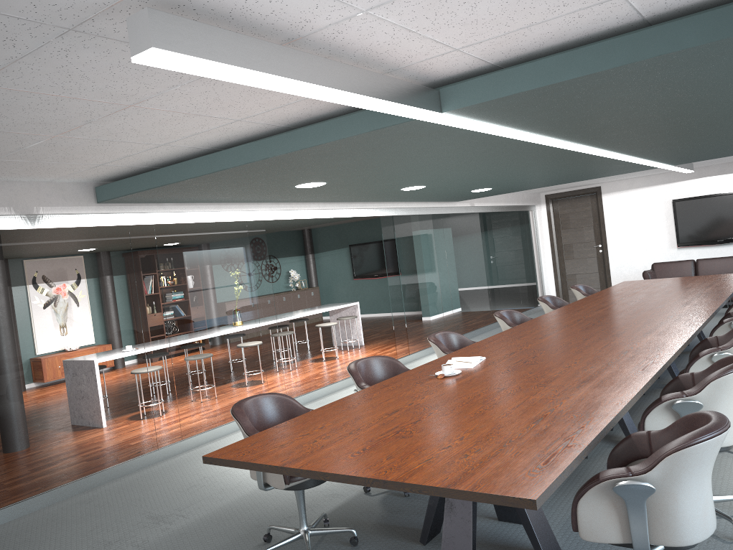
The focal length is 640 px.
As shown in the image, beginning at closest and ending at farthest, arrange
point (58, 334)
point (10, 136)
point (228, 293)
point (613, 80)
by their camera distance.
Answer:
1. point (613, 80)
2. point (10, 136)
3. point (58, 334)
4. point (228, 293)

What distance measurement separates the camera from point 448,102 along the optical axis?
9.67 ft

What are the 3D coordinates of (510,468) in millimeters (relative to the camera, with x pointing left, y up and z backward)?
(-445, -600, -1974)

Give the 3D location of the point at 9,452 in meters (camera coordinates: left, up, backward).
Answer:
(2.32, -1.16, -4.14)

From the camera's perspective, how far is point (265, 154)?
3.64 metres

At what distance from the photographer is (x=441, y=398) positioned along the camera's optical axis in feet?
9.79

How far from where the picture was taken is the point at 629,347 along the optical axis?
3.68m

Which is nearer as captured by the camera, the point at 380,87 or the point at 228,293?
the point at 380,87

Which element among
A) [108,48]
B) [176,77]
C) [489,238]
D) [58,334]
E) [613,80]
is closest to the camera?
[108,48]

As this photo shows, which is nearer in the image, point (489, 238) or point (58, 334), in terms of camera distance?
point (58, 334)

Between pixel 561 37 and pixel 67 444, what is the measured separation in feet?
13.3

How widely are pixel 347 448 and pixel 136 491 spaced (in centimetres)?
263

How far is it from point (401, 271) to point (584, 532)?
612 cm

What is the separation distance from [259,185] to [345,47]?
251 cm

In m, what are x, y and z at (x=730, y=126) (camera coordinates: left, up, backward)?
(-2.69, 1.09, -4.70)

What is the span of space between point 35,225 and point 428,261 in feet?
17.5

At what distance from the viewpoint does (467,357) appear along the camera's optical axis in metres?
3.80

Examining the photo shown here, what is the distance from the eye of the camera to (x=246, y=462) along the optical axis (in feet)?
7.79

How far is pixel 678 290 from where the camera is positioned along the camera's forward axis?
6224 mm

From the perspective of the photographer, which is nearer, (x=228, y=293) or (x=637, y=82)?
(x=637, y=82)

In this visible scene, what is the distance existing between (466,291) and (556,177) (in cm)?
274

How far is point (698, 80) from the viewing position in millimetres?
2951

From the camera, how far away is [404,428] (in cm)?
257
